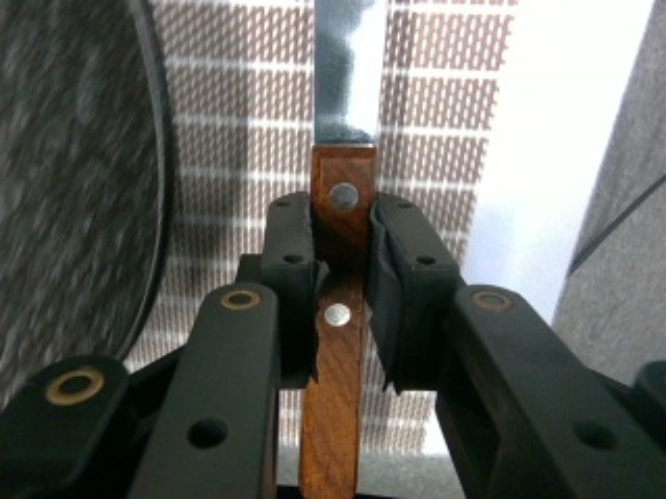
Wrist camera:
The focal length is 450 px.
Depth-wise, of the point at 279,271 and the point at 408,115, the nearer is the point at 279,271.
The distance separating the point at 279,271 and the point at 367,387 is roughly 2.8 inches.
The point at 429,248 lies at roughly 3.3 inches from the camera.
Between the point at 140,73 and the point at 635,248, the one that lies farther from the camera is the point at 635,248.
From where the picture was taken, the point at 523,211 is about 4.4 inches away.
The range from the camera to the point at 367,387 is 5.3 inches.
